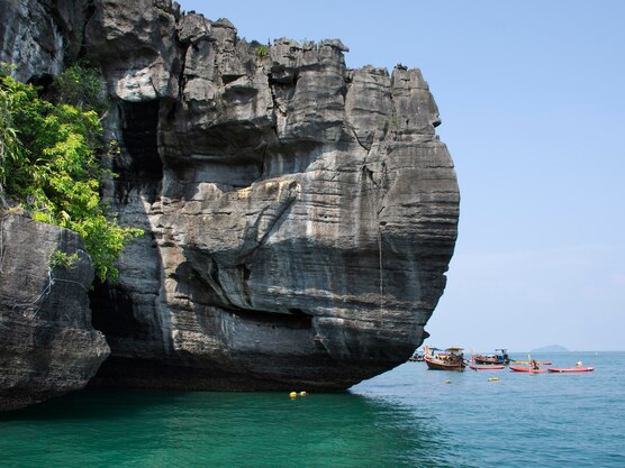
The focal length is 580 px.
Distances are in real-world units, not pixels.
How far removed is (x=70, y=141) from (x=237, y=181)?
22.3 feet

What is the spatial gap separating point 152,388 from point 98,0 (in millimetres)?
13074

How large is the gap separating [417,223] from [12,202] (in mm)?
10766

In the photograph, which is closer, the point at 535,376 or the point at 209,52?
the point at 209,52

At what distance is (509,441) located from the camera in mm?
14144

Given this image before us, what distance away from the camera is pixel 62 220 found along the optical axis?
1344 centimetres

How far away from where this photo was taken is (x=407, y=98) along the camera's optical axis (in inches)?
737

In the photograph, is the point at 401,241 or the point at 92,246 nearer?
the point at 92,246

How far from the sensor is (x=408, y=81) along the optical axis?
19.0m

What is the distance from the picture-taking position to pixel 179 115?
19260 millimetres

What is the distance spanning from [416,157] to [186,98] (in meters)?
7.65

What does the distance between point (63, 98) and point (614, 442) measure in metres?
17.7

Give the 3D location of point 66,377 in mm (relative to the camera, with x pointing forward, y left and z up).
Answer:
(12891, 5412, -3171)

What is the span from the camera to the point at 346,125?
18.5 m

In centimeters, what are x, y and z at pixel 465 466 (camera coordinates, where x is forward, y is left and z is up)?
(1121, -295, -448)

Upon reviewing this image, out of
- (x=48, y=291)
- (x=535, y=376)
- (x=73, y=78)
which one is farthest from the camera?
(x=535, y=376)

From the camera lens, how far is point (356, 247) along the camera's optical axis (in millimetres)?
17977

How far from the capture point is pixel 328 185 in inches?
720

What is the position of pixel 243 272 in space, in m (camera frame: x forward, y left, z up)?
(18.70, 2.21, -1.22)

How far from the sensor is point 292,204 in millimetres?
18254

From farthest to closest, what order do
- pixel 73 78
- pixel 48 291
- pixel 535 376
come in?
1. pixel 535 376
2. pixel 73 78
3. pixel 48 291

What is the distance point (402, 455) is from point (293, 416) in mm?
4275

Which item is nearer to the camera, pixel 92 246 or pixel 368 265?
pixel 92 246
